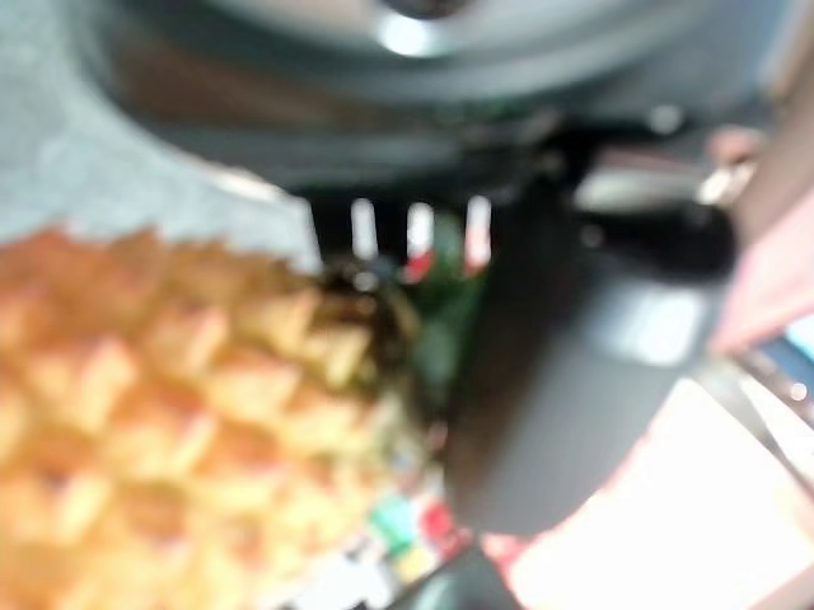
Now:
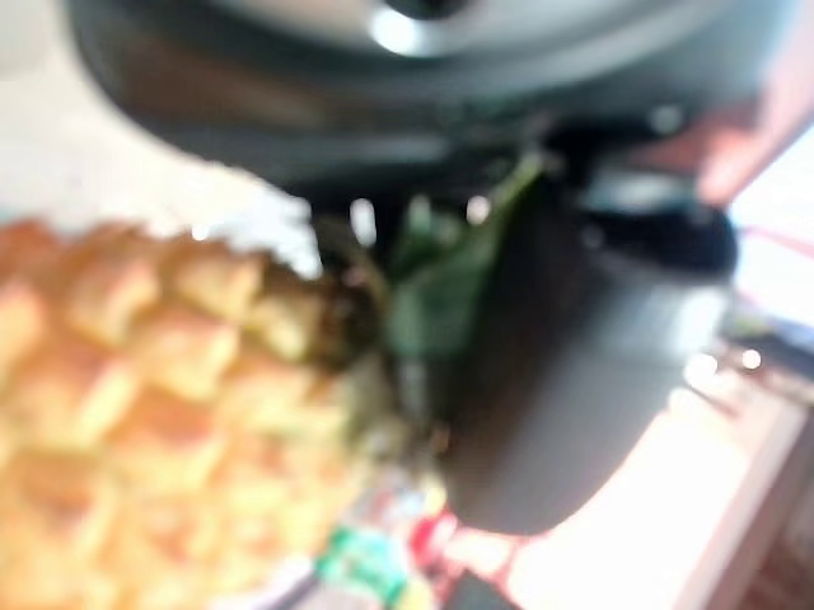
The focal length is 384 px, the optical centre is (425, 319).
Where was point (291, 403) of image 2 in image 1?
[341, 430]
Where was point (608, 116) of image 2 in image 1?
on the gripper
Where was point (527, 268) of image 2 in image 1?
on the gripper
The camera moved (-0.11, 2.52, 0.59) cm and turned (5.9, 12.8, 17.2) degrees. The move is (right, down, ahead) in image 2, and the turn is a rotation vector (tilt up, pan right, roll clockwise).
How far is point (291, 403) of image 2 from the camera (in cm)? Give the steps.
Same point in image 1: (341, 430)
Lens distortion: small
Corrected for the turn = (341, 430) rotated by (-5.9, -12.8, -17.2) degrees = (289, 520)
Shift in y = 520 − 403 = 117 px
Pixels from centre = 520 − 319 = 201 px
Depth = (focal length × move down − pixels from centre × move ahead) ÷ shift = (384 × 2.52 − 201 × 0.59) ÷ 117 = (967.68 − 118.59) ÷ 117 = 849.09 ÷ 117 = 7.3 cm
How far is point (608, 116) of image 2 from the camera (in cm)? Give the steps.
Same point in image 1: it moves with the camera, so can't triangulate
Estimated depth ≈ 4.6 cm
